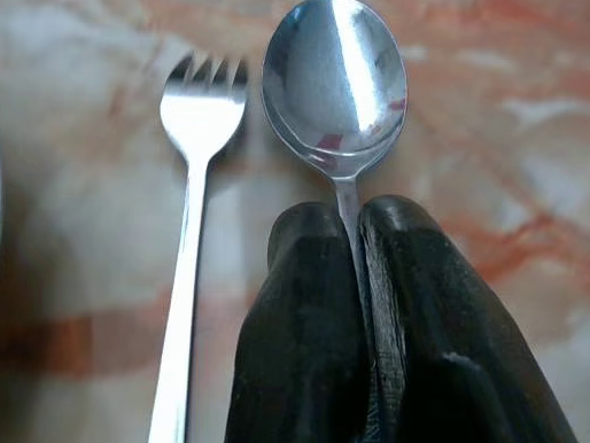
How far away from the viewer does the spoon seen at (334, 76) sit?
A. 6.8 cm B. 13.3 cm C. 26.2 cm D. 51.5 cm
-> B.
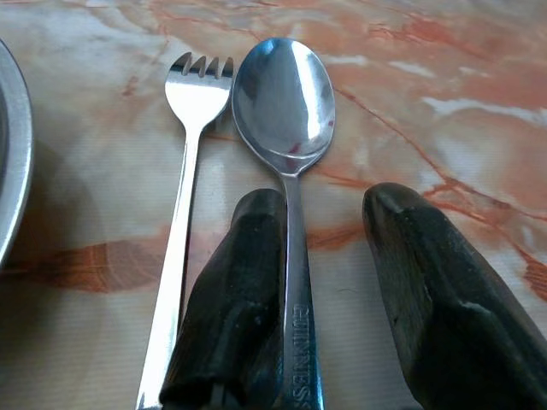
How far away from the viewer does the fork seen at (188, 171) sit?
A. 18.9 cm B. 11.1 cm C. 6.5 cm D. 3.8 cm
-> B.
